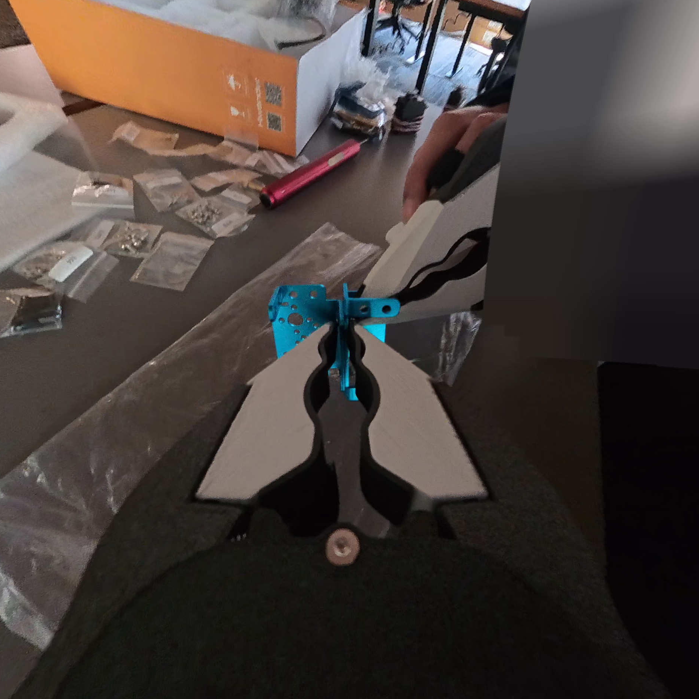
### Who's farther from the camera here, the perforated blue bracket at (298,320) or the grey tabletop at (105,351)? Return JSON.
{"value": "grey tabletop"}

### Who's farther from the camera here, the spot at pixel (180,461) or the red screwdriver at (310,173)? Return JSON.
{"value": "red screwdriver at (310,173)"}

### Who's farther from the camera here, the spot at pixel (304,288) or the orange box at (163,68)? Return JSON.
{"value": "orange box at (163,68)"}

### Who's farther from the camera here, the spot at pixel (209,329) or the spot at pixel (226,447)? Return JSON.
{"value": "spot at pixel (209,329)"}

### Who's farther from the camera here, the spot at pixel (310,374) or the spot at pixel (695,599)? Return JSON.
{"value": "spot at pixel (695,599)"}

